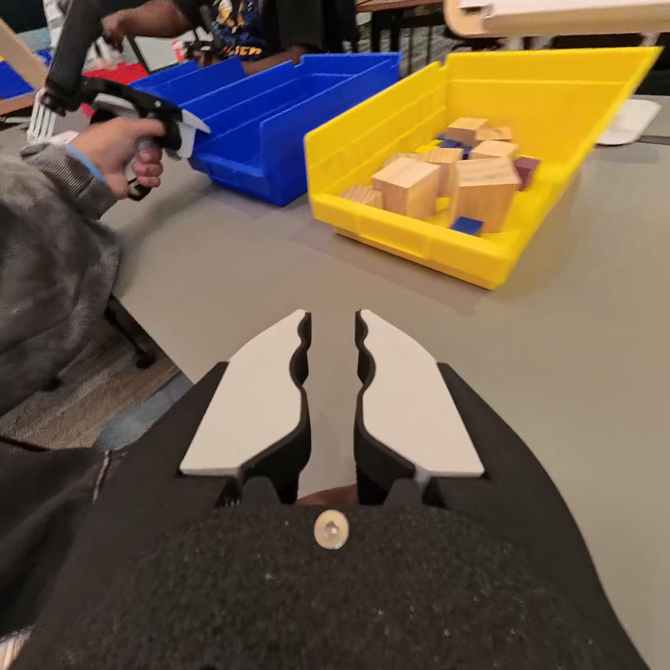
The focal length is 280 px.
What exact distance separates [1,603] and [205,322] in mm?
213

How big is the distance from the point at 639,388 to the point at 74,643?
0.28m

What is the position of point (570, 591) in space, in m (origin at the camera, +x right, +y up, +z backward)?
(0.038, -0.042, -0.046)

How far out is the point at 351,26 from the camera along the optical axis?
1.18 metres

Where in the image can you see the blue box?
[268, 152]

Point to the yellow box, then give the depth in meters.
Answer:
(417,246), 0.248 meters

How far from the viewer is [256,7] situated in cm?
99.3

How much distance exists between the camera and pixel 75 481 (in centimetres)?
22.5

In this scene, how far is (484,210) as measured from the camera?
277 mm

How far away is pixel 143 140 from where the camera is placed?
379 mm

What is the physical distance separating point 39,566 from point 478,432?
0.28 m

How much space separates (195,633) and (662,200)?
474mm

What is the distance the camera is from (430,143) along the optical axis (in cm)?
40.1

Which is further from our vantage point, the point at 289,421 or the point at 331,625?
the point at 289,421

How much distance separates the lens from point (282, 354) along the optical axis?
9.7cm

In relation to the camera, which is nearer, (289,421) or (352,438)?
(289,421)

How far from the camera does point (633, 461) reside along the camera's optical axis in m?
0.16

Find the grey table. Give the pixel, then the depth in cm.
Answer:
[543,362], 20.3 cm

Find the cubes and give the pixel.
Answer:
(453,181)

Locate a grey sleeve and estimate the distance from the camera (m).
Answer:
[47,203], 0.300 m

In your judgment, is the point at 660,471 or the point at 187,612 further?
the point at 660,471

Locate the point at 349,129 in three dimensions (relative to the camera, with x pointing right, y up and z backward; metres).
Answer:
(0.016, 0.216, -0.296)
